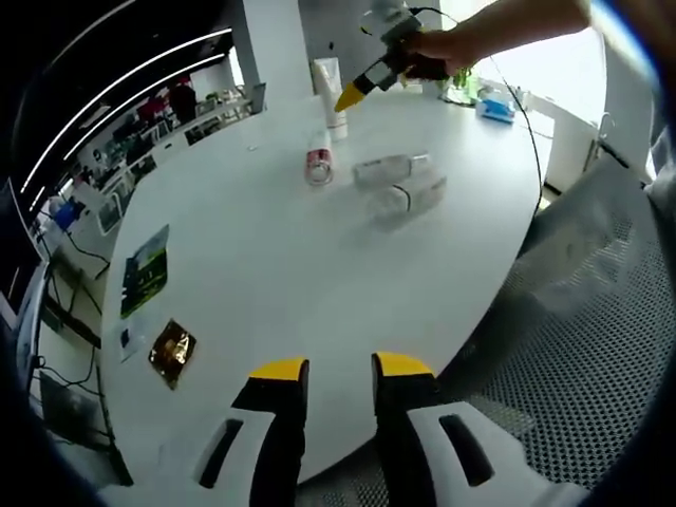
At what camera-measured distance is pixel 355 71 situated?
2252mm

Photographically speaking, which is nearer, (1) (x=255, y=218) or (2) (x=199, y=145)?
(1) (x=255, y=218)

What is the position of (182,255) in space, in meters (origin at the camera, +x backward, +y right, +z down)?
(-0.256, -0.224, 0.003)

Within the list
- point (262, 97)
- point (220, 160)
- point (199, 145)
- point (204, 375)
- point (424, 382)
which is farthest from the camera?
point (262, 97)

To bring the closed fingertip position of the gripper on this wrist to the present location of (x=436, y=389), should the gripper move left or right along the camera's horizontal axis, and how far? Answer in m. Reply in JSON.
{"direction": "right", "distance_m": 0.039}

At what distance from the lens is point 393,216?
251 mm

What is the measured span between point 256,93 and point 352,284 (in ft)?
7.645

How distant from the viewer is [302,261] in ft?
0.727

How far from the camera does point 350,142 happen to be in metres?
0.423

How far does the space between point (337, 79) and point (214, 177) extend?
0.329m

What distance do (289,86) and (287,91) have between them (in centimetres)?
8.1

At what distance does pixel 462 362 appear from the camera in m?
0.139

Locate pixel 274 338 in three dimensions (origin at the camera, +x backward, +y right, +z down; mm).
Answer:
(-170, -56, 70)

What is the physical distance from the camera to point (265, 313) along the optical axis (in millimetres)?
186

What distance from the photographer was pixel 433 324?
16.1 centimetres

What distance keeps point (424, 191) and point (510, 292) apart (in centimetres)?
15.1

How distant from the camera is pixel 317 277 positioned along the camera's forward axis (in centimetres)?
20.6

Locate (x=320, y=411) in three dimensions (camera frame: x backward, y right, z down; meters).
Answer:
(-0.128, -0.015, 0.111)

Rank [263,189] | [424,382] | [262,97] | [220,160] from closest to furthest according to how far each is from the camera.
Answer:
[424,382]
[263,189]
[220,160]
[262,97]

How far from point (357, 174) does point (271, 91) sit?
2.779m

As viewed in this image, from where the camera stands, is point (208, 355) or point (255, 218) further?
point (255, 218)

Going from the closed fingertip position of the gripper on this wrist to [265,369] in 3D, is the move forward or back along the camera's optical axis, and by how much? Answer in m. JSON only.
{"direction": "back", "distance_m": 0.037}

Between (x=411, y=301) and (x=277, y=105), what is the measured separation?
117.16 inches

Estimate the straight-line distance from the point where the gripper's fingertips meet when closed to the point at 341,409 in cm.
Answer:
5.8

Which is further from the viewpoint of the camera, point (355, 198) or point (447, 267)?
point (355, 198)

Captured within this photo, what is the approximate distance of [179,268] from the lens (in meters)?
0.239

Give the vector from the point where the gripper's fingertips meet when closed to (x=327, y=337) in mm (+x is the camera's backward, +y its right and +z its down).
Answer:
(-42, -8, 15)
